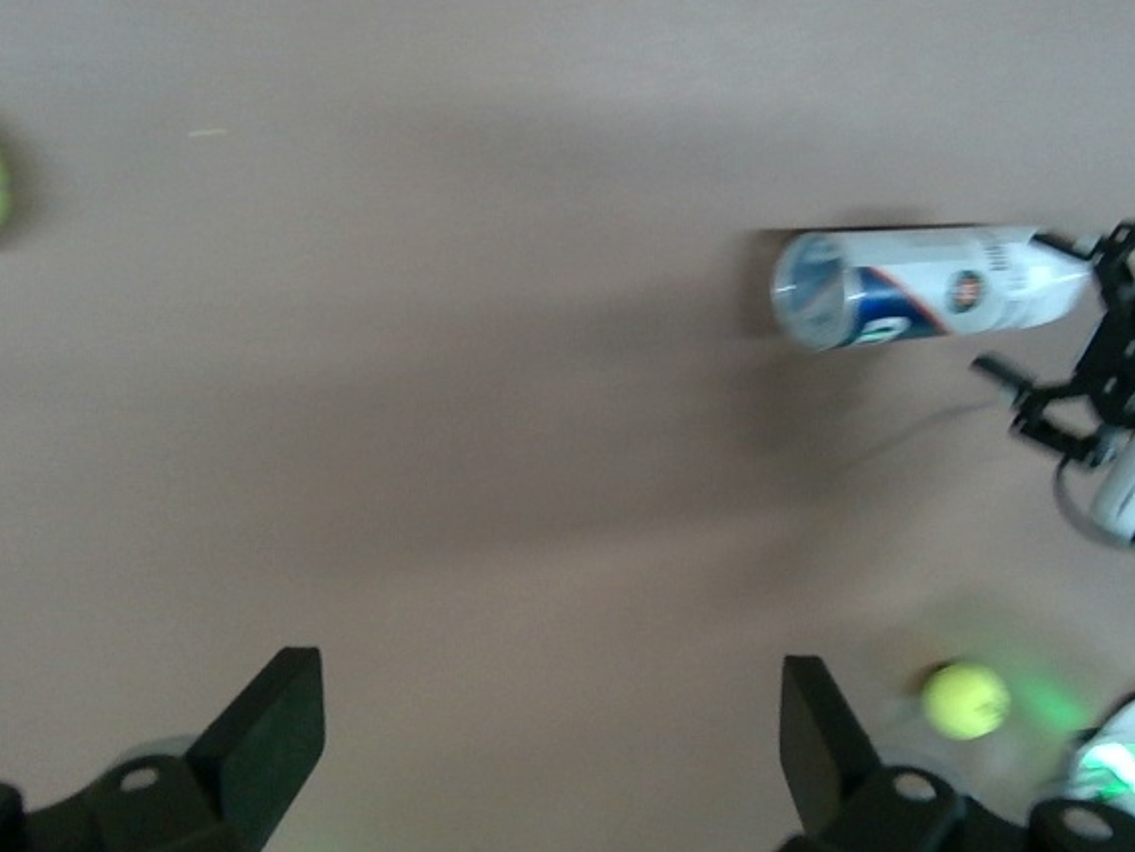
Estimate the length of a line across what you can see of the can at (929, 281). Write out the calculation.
Actual span ≈ 6.7 cm
Edge pixels: (928, 229), (932, 336)
Apparent span = √((932 - 928)² + (336 - 229)²) = 107 px
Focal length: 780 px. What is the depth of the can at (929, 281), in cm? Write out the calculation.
Distance from the camera = focal length · actual span / apparent span = 780 · 6.7 / 107 = 48.8 cm
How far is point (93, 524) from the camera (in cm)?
42.2
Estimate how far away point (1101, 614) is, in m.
0.857
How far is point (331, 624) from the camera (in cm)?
49.9
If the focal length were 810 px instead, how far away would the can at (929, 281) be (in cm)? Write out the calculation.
Distance from the camera = focal length · actual span / apparent span = 810 · 6.7 / 107 = 50.7 cm
